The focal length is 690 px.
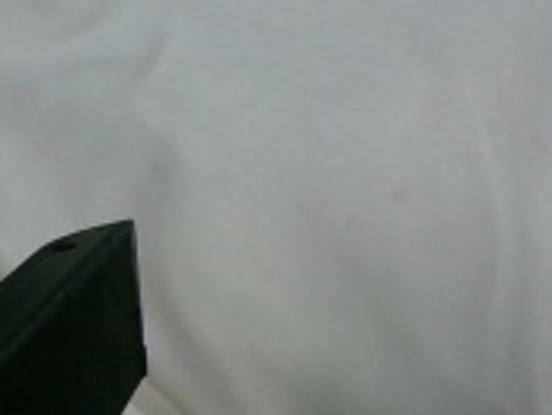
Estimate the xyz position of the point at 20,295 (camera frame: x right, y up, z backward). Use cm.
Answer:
(-2.8, -1.0, -8.0)

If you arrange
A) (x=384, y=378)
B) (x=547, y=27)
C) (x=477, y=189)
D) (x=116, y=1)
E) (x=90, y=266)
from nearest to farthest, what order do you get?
(x=90, y=266) < (x=384, y=378) < (x=477, y=189) < (x=547, y=27) < (x=116, y=1)

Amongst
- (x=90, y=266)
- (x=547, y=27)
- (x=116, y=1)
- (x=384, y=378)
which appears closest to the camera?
(x=90, y=266)

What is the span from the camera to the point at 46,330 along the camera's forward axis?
75 mm

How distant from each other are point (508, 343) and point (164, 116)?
0.349 feet

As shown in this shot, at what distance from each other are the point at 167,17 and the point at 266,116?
4.9cm

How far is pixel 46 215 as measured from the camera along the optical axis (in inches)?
6.76

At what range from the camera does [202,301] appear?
0.156 metres

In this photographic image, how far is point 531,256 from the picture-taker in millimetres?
148

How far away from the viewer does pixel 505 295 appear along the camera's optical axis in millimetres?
144

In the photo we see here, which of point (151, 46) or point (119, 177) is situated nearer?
point (119, 177)

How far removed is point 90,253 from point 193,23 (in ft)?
0.432

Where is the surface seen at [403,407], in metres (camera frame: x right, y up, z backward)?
(0.025, -0.039, -0.133)

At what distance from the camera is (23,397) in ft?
0.231

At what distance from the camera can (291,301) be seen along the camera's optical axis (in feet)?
0.502

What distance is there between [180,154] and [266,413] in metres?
0.074

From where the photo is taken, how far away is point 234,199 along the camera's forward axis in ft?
0.568

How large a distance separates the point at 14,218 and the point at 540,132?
0.430 ft

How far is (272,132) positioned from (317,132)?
0.039ft

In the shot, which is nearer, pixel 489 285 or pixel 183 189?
pixel 489 285

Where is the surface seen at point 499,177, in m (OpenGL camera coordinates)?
(0.055, 0.007, -0.165)

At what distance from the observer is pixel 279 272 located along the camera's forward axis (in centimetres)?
15.9

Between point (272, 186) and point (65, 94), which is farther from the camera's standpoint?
point (65, 94)
